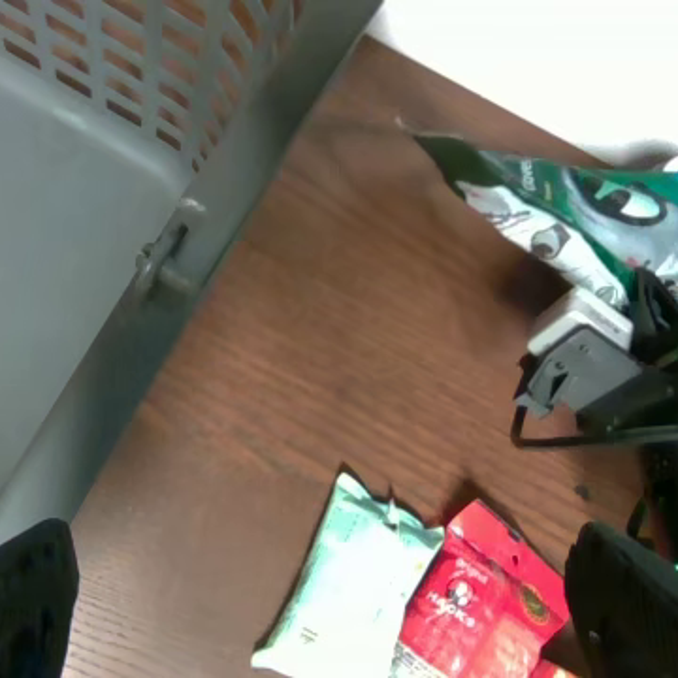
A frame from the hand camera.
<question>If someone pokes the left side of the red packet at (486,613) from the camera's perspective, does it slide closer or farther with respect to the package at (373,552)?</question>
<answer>farther</answer>
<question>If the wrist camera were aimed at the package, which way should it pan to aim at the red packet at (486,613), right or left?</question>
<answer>right</answer>
